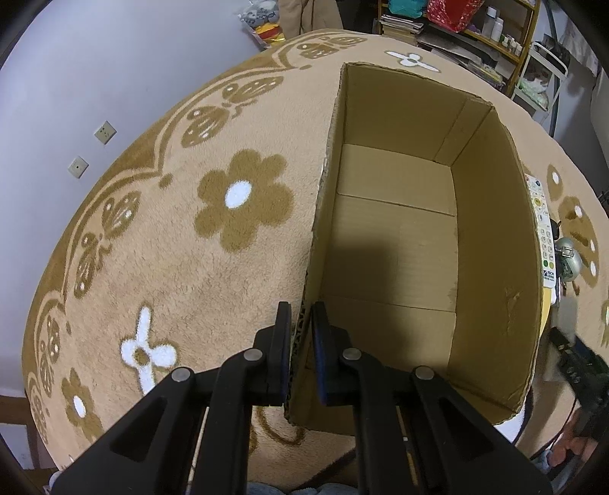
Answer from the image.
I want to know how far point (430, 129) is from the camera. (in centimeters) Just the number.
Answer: 18.3
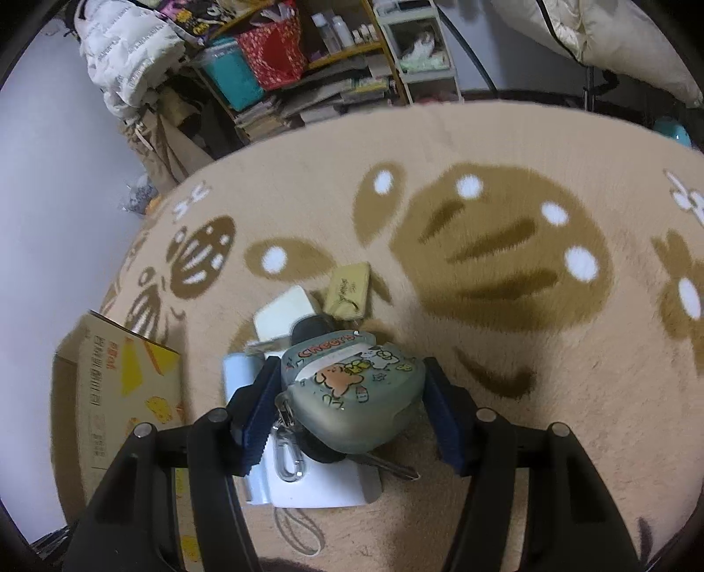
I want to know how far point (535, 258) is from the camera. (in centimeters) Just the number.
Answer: 14.6
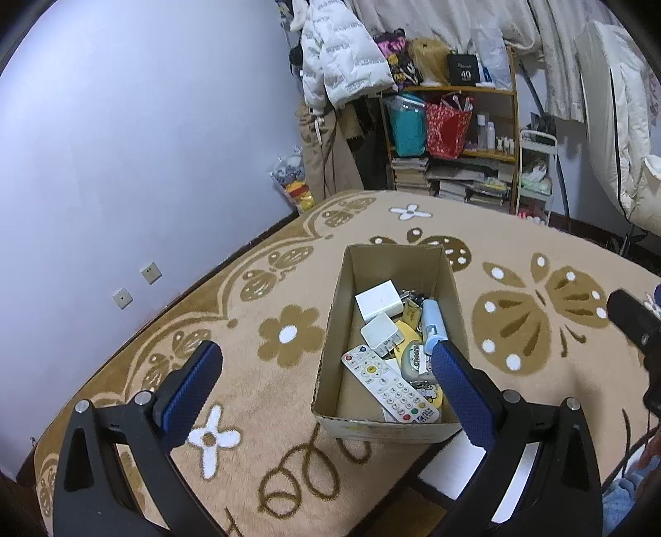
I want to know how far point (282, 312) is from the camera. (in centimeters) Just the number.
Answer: 43.3
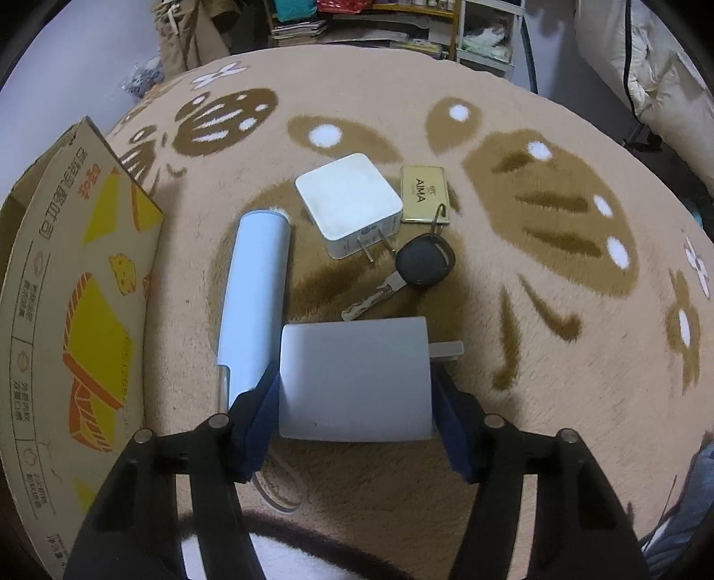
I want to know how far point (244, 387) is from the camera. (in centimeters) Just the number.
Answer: 10.4
